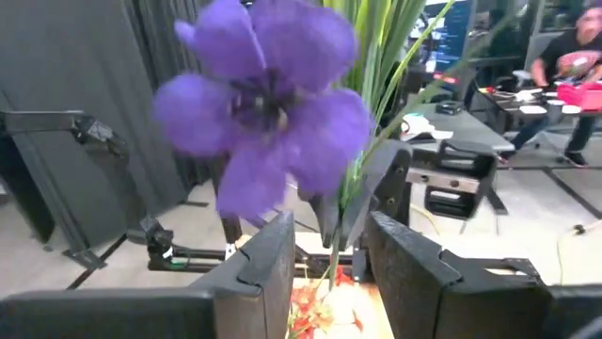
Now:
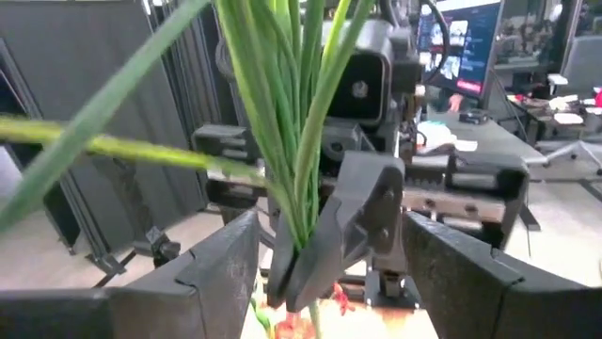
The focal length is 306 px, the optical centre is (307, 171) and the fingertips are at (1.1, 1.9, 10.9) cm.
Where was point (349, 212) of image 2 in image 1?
[373, 184]
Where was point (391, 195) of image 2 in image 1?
[401, 170]
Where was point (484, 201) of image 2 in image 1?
[464, 178]
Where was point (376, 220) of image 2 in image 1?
[387, 192]
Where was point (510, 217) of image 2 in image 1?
[481, 191]
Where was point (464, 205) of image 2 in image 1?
[449, 180]
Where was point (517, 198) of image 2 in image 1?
[488, 176]
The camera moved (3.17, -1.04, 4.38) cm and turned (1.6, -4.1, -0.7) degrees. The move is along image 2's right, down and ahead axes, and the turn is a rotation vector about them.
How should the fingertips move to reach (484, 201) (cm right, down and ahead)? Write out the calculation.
In image 1: (464, 178)
Lens distortion: small, but there's too little parallax to triangulate reliably
Depth by eye ~ 15.7 cm
Right of the camera = (x - centre x) * depth / focal length = (484 - 307) * 15.7 / 306 = 9.1 cm
Down from the camera = (y - centre y) * depth / focal length = (201 - 171) * 15.7 / 306 = 1.5 cm
Offset = (right, down, depth) - fingertips = (9.1, 1.5, 15.7) - (1.1, 1.9, 10.9) = (8.0, -0.4, 4.8) cm
Between the fingers? no
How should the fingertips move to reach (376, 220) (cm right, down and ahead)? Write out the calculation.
In image 1: (387, 192)
Lens distortion: small
With the camera's turn undone = (387, 192) rotated by (-1.6, 4.1, 0.7) degrees = (411, 202)
Shift in x = 411 - 376 = 35 px
Pixels from centre = 411 - 307 = 104 px
Depth = (focal length * move right - pixels from centre * move ahead) / shift = (306 * 3.17 - 104 * 4.38) / 35 = (970.02 - 455.52) / 35 = 514.5 / 35 = 14.7 cm
Right of the camera = (x - centre x) * depth / focal length = (376 - 307) * 14.7 / 306 = 3.3 cm
Down from the camera = (y - centre y) * depth / focal length = (220 - 171) * 14.7 / 306 = 2.4 cm
Offset = (right, down, depth) - fingertips = (3.3, 2.4, 14.7) - (1.1, 1.9, 10.9) = (2.2, 0.5, 3.8) cm
Between the fingers? no
